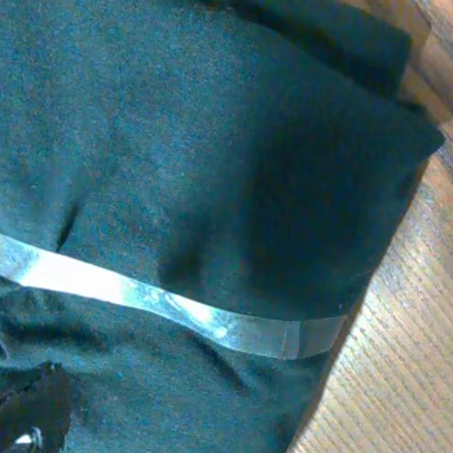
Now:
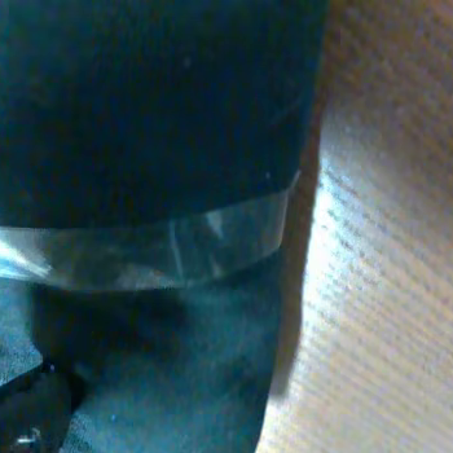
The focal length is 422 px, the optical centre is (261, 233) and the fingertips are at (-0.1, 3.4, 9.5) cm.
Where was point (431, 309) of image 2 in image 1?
[413, 413]
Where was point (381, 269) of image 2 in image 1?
[385, 376]
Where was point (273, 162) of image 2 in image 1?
[345, 298]
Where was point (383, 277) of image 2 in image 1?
[386, 382]
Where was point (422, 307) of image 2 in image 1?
[407, 410]
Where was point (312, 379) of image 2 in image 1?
[315, 446]
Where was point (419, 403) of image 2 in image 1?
out of view
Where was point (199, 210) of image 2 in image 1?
[306, 317]
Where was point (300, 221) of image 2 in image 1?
[344, 333]
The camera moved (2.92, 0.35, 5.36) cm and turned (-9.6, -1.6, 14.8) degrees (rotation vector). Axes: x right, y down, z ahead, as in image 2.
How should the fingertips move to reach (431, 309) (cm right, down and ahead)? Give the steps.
Same point in image 1: (413, 413)
Lens distortion: small
With the camera's turn undone = (413, 413) rotated by (9.6, 1.6, -14.8) degrees = (450, 293)
Disparity in x = 450 - 431 = 19 px
Pixels from centre = 450 - 261 = 189 px
Depth = (focal length * move right - pixels from centre * move ahead) / disparity = (422 * 2.92 - 189 * 5.36) / 19 = (1232.24 - 1013.04) / 19 = 219.2 / 19 = 11.5 cm
Right of the camera = (x - centre x) * depth / focal length = (431 - 261) * 11.5 / 422 = 4.6 cm
Down from the camera = (y - centre y) * depth / focal length = (309 - 233) * 11.5 / 422 = 2.1 cm
Offset = (right, down, depth) - fingertips = (4.6, 2.1, 11.5) - (-0.1, 3.4, 9.5) = (4.7, -1.3, 2.0) cm
Would the fingertips close on that exact spot? no
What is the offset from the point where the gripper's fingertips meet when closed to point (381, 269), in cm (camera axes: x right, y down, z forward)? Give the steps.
Same point in image 1: (385, 376)
Lens distortion: small
With the camera's turn undone = (385, 376) rotated by (9.6, 1.6, -14.8) degrees = (416, 266)
Disparity in x = 416 - 381 = 35 px
Pixels from centre = 416 - 261 = 155 px
Depth = (focal length * move right - pixels from centre * move ahead) / disparity = (422 * 2.92 - 155 * 5.36) / 35 = (1232.24 - 830.8) / 35 = 401.44 / 35 = 11.5 cm
Right of the camera = (x - centre x) * depth / focal length = (381 - 261) * 11.5 / 422 = 3.3 cm
Down from the camera = (y - centre y) * depth / focal length = (269 - 233) * 11.5 / 422 = 1.0 cm
Offset = (right, down, depth) - fingertips = (3.3, 1.0, 11.5) - (-0.1, 3.4, 9.5) = (3.4, -2.4, 2.0) cm
Would the fingertips close on that exact spot? no
